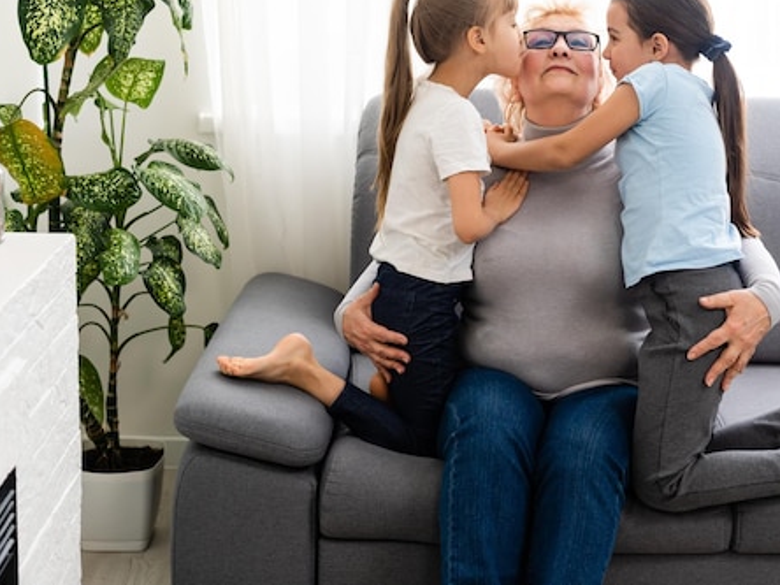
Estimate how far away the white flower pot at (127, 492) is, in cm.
288.5
